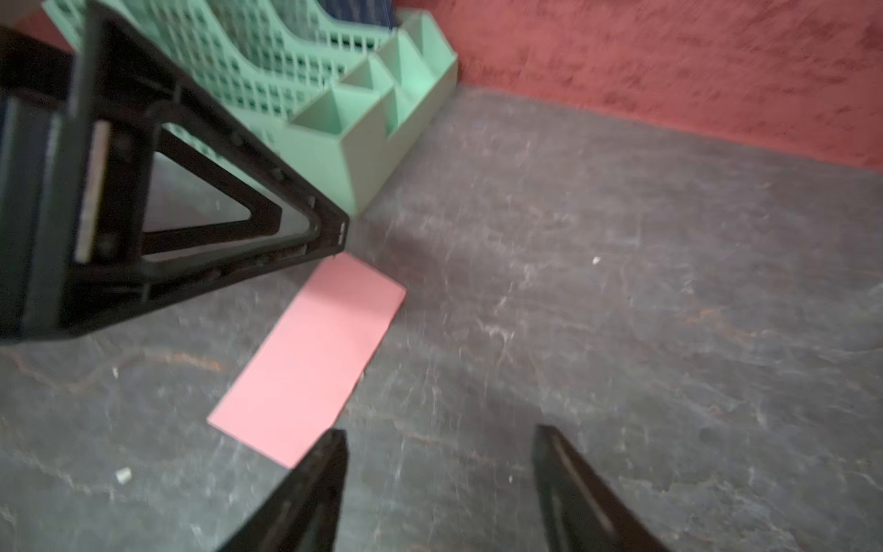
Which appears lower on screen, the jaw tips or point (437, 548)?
point (437, 548)
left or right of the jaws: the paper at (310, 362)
left
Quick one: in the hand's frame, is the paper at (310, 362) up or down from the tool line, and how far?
down by 3.3 inches
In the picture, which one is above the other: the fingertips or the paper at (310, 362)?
the paper at (310, 362)
